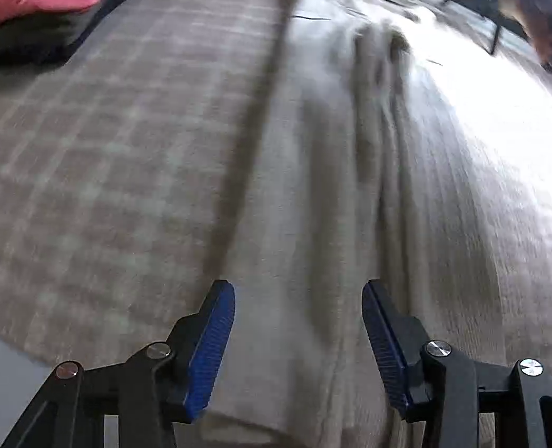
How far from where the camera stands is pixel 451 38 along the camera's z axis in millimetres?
415

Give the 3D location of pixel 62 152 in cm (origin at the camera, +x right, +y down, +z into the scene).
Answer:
(-16.2, -5.0, 20.2)

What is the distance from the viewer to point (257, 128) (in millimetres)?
242

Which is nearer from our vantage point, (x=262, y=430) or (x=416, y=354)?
(x=416, y=354)

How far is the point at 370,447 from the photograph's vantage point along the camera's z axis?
146mm

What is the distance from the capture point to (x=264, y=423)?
148 millimetres

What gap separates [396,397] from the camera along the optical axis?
0.228ft

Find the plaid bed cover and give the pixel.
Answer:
[92,160]

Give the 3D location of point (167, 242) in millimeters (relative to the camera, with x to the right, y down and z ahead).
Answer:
(-66, 12, 190)

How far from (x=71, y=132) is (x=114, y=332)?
0.156 metres

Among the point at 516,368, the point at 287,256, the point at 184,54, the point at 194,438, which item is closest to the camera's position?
the point at 516,368

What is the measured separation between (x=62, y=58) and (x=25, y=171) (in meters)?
0.150

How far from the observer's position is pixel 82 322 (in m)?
0.158

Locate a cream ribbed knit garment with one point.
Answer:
(331, 172)

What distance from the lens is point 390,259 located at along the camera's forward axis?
201mm

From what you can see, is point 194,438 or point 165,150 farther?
point 165,150

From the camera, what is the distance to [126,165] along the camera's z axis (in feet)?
0.680

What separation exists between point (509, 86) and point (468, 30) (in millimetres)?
177

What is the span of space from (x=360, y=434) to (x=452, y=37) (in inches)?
22.24
